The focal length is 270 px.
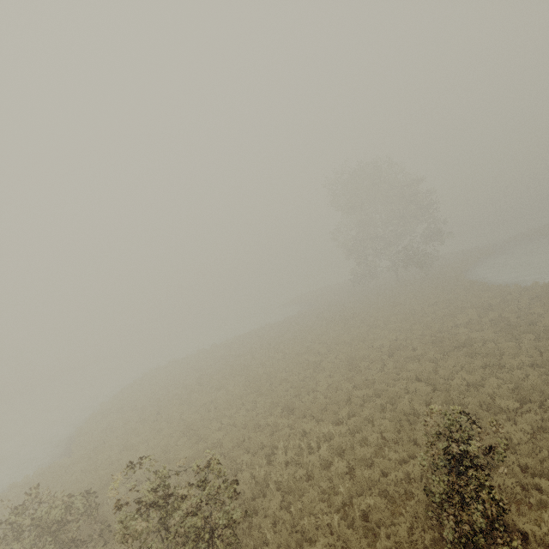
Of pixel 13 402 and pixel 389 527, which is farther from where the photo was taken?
pixel 13 402

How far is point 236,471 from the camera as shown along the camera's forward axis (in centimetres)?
1179

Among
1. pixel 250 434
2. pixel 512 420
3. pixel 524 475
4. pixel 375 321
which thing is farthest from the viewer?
pixel 375 321

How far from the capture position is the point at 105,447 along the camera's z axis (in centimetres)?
1762

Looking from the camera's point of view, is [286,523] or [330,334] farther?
[330,334]

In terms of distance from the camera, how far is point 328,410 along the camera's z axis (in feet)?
45.1

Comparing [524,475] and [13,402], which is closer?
[524,475]

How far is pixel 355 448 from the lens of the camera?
10.6 metres

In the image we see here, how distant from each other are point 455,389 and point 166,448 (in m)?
14.7

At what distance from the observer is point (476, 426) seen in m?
5.95

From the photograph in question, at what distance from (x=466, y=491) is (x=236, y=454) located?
942 centimetres

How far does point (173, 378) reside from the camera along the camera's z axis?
27.2 meters

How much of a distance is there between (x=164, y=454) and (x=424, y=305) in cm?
2332

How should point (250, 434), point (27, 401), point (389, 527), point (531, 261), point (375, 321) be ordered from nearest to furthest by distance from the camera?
point (389, 527) → point (250, 434) → point (375, 321) → point (531, 261) → point (27, 401)

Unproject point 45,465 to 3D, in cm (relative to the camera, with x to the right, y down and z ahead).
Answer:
(-1528, 1275, 1834)

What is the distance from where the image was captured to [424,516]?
752 centimetres

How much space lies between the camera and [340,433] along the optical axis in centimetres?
1180

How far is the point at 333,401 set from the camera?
14531mm

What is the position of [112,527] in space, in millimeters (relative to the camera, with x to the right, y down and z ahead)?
(-6033, 9426, 10242)

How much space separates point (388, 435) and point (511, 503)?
3798 millimetres
